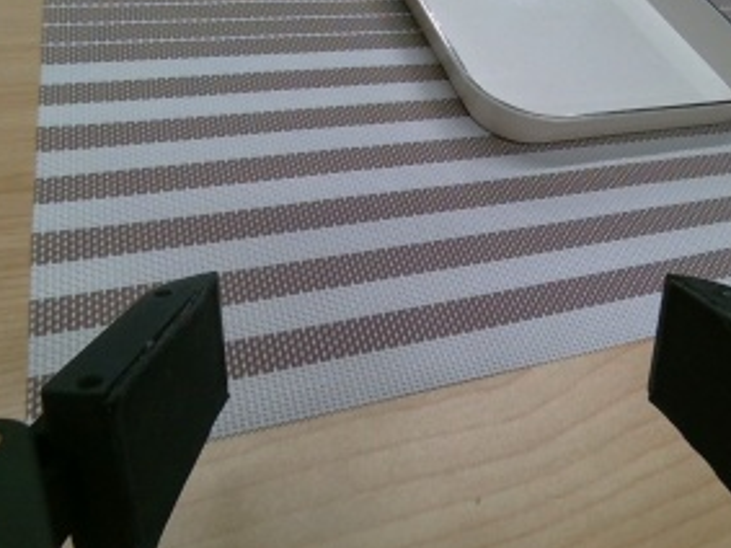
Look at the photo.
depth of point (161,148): 0.192 meters
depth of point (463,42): 0.249 meters
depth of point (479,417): 0.152 meters
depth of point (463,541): 0.134 meters
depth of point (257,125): 0.203 meters
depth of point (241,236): 0.176 meters
